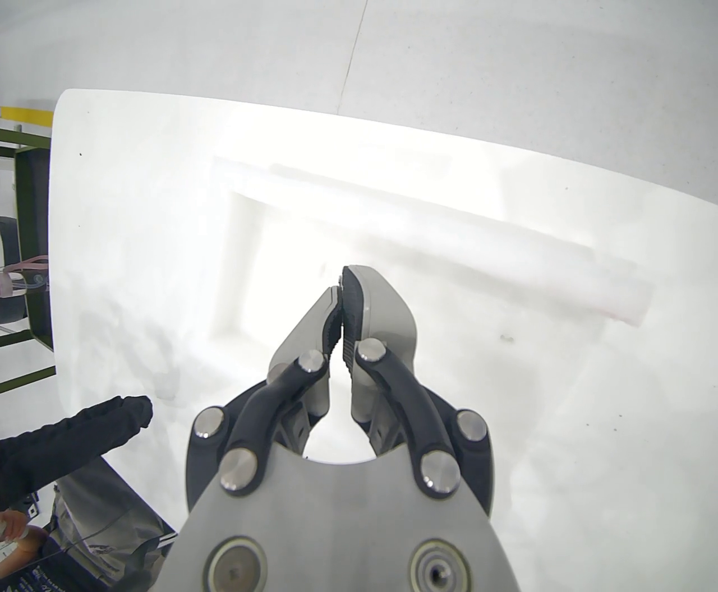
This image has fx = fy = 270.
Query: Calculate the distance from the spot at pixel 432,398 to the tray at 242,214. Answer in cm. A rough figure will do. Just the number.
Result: 18
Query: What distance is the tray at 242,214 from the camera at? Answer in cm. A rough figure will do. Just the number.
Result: 20
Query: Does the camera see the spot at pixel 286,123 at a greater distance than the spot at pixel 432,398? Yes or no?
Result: Yes
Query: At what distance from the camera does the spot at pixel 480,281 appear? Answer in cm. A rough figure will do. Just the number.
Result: 16
